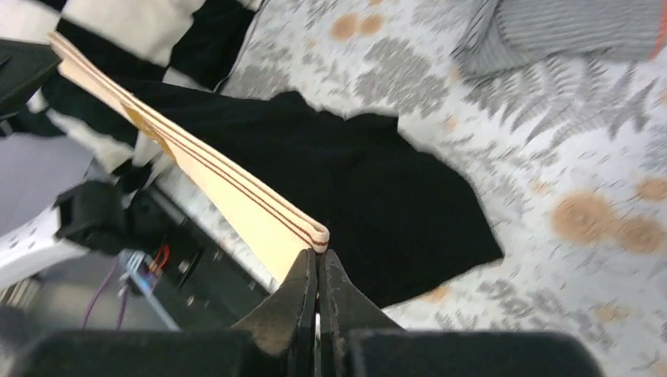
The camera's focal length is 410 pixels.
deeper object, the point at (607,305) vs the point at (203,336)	The point at (607,305)
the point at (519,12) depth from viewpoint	15.5 inches
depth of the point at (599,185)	13.7 inches
